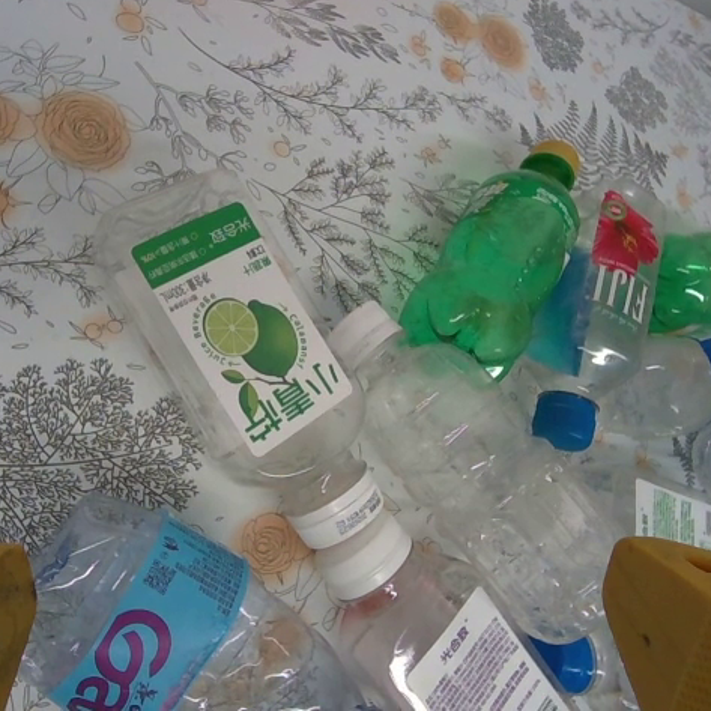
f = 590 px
If you slide a card upward over the picture from the bottom, which of the blue-labelled bottle near [157, 620] or the green bottle near [495, 266] disappears later? The green bottle
Reading the image line by line, starting at the top like a page of text, which of the blue-labelled bottle near [157, 620] or the lime-labelled bottle near [245, 344] comes earlier? The lime-labelled bottle
Scanning the photo from its left edge to its right, does the centre come after or before the blue-labelled bottle near [157, 620]? After
For a vector drawn from the lime-labelled bottle near [245, 344] to the green bottle near [495, 266] in image coordinates, does its horizontal component point left or right? Right
To help someone find the blue-labelled bottle near [157, 620], should I tell them to look right of the green bottle near [495, 266] in the image? No
In a depth visualization where nearer surfaces are drawn brighter, which would appear darker, the blue-labelled bottle near [157, 620] or the green bottle near [495, 266]? The green bottle
